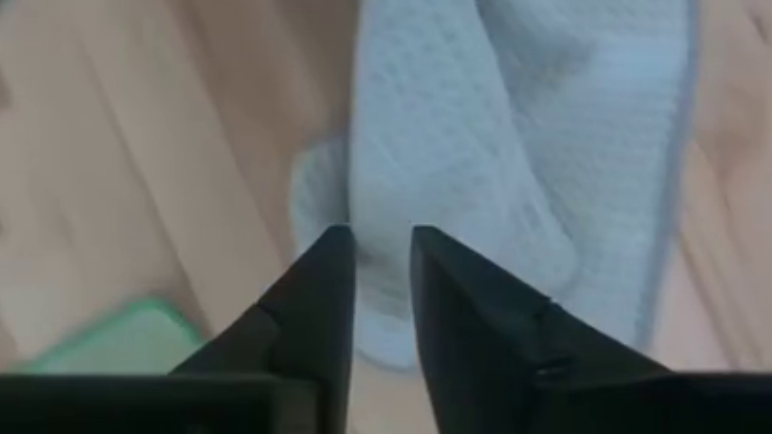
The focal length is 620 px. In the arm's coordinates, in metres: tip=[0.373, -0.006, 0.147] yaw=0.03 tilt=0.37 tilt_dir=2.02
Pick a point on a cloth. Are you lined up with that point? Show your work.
Cloth: at (544, 111)
Spot straight below the gripper: (403, 177)
Error right in the image ≈ 0.057 m
Error up in the image ≈ 0.028 m
Image right, in the arm's axes = (cos(yaw), sin(yaw)) = (cos(0.03), sin(0.03)) = (1.000, 0.030)
Image up, in the arm's axes = (-sin(yaw), cos(yaw)) = (-0.030, 1.000)
Move = error right × image right + error up × image up = 0.057 × (1.000, 0.030) + 0.028 × (-0.030, 1.000) = (0.056, 0.030) m
New position = tip + move = (0.373, -0.006) + (0.056, 0.030) = (0.429, 0.024) m
Length of the move = √(0.056² + 0.030²) = 0.064 m
Lined up (within 0.02 m)? 0.064 ≥ 0.02, so no
